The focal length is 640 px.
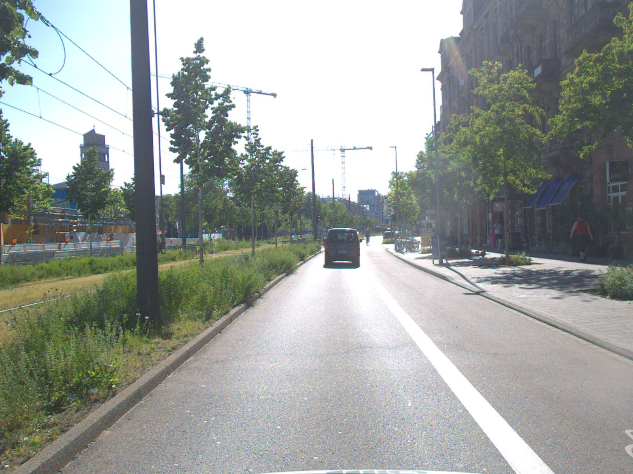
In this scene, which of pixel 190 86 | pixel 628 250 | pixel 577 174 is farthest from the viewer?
pixel 577 174

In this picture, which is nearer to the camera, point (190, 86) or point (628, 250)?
point (190, 86)

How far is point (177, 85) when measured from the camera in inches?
600

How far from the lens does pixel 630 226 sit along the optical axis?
23644mm

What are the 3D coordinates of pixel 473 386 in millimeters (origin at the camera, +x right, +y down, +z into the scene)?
(1618, 1472, 6539)

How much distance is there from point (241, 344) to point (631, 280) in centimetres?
877

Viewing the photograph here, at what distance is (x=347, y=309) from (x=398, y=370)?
5.71 metres

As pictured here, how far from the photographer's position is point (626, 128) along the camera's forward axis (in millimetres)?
13331

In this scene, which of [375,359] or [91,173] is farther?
[91,173]

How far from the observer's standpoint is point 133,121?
1042cm

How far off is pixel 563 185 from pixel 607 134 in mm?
16315

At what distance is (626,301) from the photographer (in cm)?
1224

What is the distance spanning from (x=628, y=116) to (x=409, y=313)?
21.7 feet

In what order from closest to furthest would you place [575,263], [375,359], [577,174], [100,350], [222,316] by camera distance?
[100,350] < [375,359] < [222,316] < [575,263] < [577,174]

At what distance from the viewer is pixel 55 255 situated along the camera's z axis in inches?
1283

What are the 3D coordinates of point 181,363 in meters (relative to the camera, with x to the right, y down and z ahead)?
(-1.57, 1.41, 7.52)

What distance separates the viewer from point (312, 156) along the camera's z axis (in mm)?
59072

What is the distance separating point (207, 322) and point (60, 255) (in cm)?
2529

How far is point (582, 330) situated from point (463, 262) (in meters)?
18.2

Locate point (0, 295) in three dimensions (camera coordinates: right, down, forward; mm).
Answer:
(-9160, 1610, 18969)

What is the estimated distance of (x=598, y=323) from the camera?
10152mm

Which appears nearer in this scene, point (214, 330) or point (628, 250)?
point (214, 330)

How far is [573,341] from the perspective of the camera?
8929 mm
